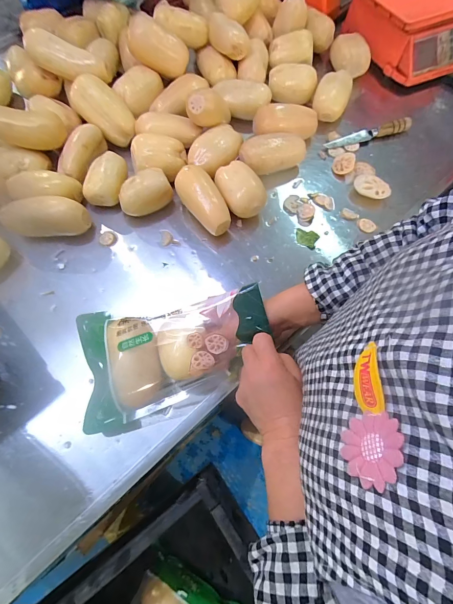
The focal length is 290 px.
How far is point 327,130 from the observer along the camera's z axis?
67.5 cm

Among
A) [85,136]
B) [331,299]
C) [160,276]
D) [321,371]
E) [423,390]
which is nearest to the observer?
[423,390]

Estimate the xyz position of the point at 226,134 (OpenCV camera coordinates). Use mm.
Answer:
(-1, -341, 597)

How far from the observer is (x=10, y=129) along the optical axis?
55.3 centimetres

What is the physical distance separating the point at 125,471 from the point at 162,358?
0.16 meters

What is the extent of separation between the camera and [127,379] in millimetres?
413

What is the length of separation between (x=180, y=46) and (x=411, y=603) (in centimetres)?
95.2

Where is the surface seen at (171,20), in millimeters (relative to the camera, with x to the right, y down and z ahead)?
(-128, -651, 679)

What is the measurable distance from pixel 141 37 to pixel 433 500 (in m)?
0.89

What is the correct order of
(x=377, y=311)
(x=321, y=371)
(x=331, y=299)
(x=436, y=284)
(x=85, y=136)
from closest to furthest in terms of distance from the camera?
(x=436, y=284), (x=377, y=311), (x=321, y=371), (x=331, y=299), (x=85, y=136)

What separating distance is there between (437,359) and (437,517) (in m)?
0.07

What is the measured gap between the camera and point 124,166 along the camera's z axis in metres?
0.61

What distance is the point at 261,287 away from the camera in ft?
1.73

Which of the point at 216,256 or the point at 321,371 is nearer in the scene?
the point at 321,371

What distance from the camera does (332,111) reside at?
68.8 cm

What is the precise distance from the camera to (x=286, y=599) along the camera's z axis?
0.23 metres

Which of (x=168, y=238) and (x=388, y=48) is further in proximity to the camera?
(x=388, y=48)

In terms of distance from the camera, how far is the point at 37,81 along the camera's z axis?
2.253ft

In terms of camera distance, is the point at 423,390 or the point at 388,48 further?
the point at 388,48

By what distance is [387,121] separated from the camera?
0.66 m

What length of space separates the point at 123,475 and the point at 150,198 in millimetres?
458

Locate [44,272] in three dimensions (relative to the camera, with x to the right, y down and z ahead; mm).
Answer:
(-336, -54, 544)

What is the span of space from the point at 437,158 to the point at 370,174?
0.17 metres
